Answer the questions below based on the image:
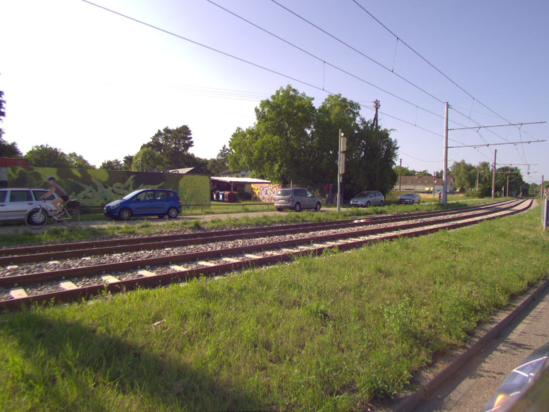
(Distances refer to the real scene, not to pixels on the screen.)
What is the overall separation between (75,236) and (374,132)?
3532 cm

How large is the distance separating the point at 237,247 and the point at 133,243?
344 centimetres

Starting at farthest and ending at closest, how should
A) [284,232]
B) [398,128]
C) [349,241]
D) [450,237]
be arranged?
[398,128]
[284,232]
[349,241]
[450,237]

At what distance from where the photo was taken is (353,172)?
127ft

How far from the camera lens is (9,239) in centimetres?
833

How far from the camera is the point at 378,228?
509 inches

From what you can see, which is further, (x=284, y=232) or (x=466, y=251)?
(x=284, y=232)

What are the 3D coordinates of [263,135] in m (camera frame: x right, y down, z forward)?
(-1.27, -7.51, 37.58)

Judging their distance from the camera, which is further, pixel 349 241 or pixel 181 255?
pixel 349 241

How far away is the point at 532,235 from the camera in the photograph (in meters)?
11.1

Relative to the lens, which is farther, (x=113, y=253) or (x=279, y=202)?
(x=279, y=202)

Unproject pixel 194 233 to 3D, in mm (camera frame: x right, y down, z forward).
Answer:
(-2592, 866, 10834)

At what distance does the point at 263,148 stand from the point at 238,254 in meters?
29.8

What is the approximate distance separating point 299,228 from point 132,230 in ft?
18.5

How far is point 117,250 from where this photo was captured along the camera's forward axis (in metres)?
7.62

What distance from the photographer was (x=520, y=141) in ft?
104

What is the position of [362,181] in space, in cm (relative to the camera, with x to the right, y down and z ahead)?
(970, -258, 3837)

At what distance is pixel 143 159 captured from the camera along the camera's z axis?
2568 inches

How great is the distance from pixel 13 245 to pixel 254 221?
812 centimetres

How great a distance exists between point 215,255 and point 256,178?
50809mm

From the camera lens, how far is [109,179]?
24333 millimetres

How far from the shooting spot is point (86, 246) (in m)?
8.53

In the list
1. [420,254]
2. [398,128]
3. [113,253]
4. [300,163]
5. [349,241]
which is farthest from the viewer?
[398,128]
